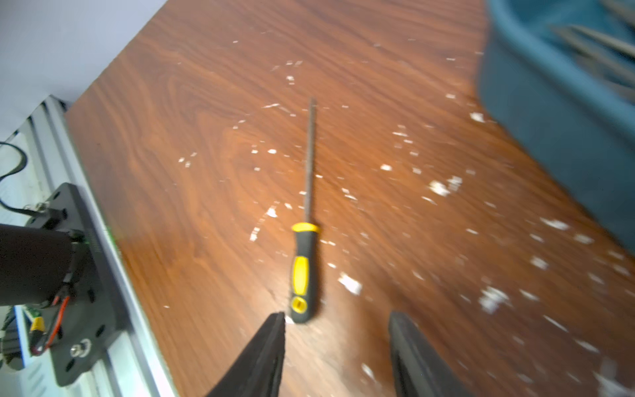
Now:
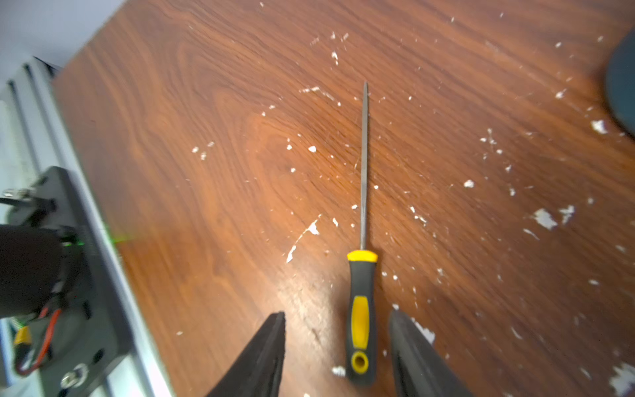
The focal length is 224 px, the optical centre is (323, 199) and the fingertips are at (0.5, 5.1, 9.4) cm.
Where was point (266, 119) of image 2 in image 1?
[236, 131]
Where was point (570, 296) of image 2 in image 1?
[454, 242]
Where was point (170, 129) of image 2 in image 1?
[161, 145]
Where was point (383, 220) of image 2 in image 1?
[324, 201]
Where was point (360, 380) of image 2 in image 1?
[299, 317]
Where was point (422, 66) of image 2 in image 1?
[354, 82]
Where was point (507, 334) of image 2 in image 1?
[412, 277]
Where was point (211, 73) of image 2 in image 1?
[195, 98]
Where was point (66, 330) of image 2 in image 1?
[73, 313]
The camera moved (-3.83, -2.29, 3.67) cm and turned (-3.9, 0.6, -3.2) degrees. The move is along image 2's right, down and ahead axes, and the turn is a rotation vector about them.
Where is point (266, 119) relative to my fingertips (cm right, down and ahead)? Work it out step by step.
In image 1: (236, 131)
Lens distortion: small
With the camera's turn undone = (236, 131) rotated by (3.9, -0.6, 3.2) degrees = (236, 109)
Parallax in x = 236 - 266 = -30 px
Pixels from centre = 236 - 323 = -87 px
Depth = (focal length * move right - pixels from centre * move ahead) / parallax = (224 * (-3.83) - (-87) * 3.67) / (-30) = (-857.92 - (-319.29)) / (-30) = -538.63 / (-30) = 18.0 cm
Right of the camera: about -4.6 cm
Down from the camera: about -6.0 cm
Offset = (right, down, depth) - fingertips = (-4.6, -6.0, 18.0) - (0.5, 5.1, 9.4) = (-5.1, -11.1, 8.6) cm
Would closing now pinch that exact spot? no
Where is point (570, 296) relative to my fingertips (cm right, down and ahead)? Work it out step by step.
In image 1: (454, 242)
Lens distortion: small
With the camera's turn undone = (454, 242) rotated by (3.9, -0.6, 3.2) degrees = (447, 233)
Parallax in x = 447 - 570 = -123 px
Pixels from centre = 447 - 323 = 124 px
Depth = (focal length * move right - pixels from centre * move ahead) / parallax = (224 * (-3.83) - 124 * 3.67) / (-123) = (-857.92 - 455.08) / (-123) = -1313 / (-123) = 10.7 cm
Right of the camera: about 11.9 cm
Down from the camera: about 4.4 cm
Offset = (right, down, depth) - fingertips = (11.9, 4.4, 10.7) - (0.5, 5.1, 9.4) = (11.4, -0.7, 1.3) cm
Would closing now pinch that exact spot? no
